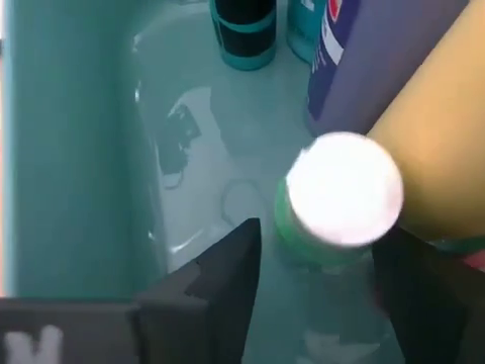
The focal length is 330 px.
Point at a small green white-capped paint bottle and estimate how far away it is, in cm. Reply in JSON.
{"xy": [338, 203], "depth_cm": 7.5}
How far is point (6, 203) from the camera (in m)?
0.09
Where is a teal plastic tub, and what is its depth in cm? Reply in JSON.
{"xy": [72, 152], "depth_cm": 12.4}
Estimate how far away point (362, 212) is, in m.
0.07
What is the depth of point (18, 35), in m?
0.11
